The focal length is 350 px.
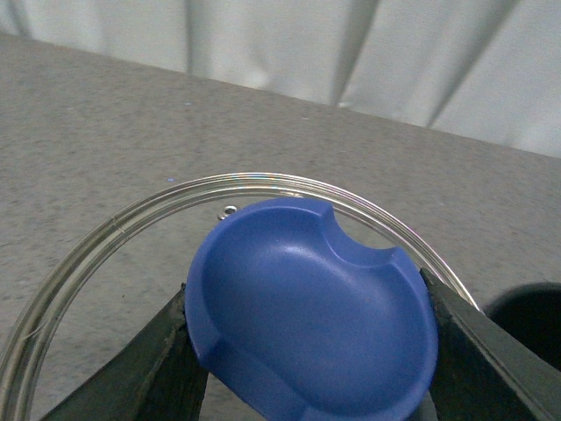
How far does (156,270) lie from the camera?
255mm

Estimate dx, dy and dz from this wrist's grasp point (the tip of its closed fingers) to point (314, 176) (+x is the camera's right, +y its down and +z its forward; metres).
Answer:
(0.024, -0.058, 0.251)

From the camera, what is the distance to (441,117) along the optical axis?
44.0cm

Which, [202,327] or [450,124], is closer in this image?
[202,327]

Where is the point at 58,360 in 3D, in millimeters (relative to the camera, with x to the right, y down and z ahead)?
(-132, 85, 205)

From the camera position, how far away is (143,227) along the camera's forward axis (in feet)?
0.46

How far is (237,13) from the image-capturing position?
387 mm

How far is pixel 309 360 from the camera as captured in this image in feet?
0.27

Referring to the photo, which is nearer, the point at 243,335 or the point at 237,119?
the point at 243,335

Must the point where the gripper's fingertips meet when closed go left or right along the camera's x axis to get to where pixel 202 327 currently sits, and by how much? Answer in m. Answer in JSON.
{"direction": "left", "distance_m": 0.027}

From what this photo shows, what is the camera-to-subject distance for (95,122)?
35.4 cm

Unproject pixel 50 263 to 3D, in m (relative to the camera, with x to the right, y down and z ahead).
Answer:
(-0.163, 0.034, 0.246)

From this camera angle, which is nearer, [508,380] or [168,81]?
[508,380]

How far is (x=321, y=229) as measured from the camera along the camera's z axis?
9.5cm

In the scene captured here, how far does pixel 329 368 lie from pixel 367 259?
0.098 ft

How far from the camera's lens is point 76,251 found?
12.5cm

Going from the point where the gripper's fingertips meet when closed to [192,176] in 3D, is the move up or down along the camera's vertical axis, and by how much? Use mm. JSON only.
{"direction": "up", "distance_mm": 55}

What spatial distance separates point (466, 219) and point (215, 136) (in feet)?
0.89

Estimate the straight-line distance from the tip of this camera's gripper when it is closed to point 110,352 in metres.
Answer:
0.17

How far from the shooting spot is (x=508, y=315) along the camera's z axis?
18.2cm

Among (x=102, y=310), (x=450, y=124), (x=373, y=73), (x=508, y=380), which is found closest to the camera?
(x=508, y=380)

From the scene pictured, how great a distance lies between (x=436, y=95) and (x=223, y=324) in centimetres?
43.6

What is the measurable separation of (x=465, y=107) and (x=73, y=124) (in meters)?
0.44

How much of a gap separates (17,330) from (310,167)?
0.957 ft

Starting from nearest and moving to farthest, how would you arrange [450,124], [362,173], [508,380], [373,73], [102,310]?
[508,380] < [102,310] < [362,173] < [373,73] < [450,124]

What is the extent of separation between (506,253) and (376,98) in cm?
22.8

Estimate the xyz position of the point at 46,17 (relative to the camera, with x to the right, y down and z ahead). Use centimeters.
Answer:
(-28.4, -24.0, 42.1)
